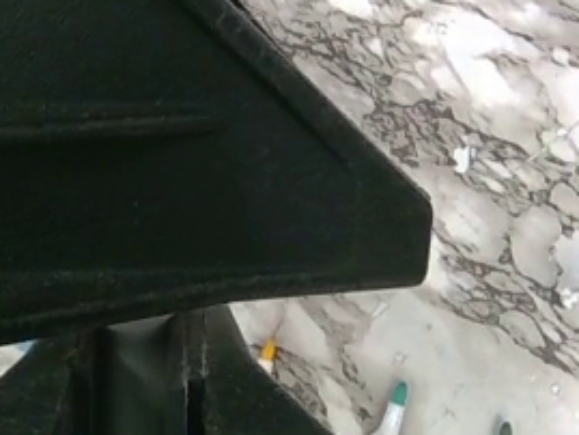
Of the spot at pixel [339, 3] and the spot at pixel [375, 212], the shallower in depth is the spot at pixel [375, 212].
From where the picture was taken, the spot at pixel [257, 388] is about 9.8 cm away.
Weighing the spot at pixel [119, 11] against the spot at pixel [455, 356] for camera distance, the nearer is the spot at pixel [119, 11].
